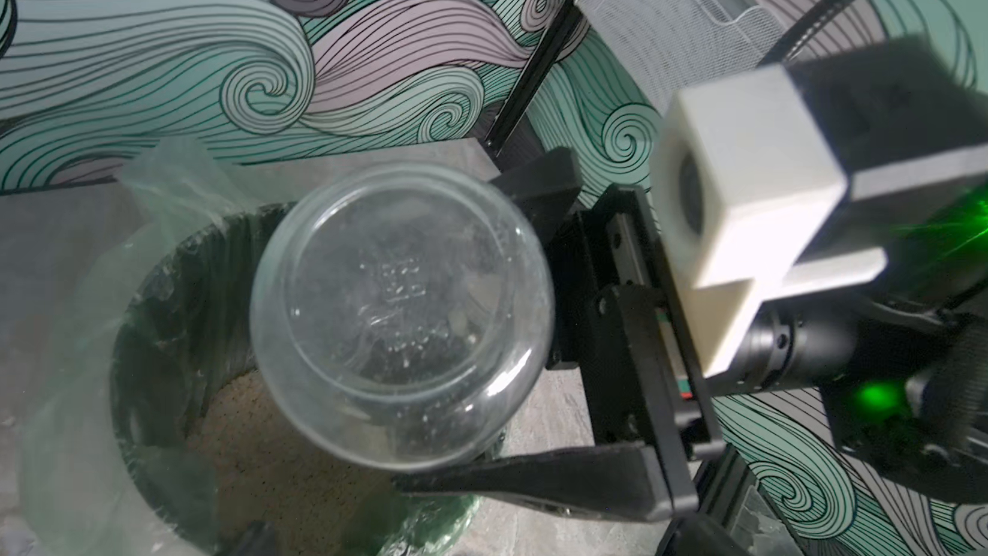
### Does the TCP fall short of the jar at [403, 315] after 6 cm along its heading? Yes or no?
No.

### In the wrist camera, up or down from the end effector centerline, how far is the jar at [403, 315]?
About 3.8 cm up.

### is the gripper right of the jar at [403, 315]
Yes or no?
Yes.

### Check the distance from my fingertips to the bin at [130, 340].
Looks like 17.8 cm.

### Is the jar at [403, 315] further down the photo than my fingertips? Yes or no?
No.

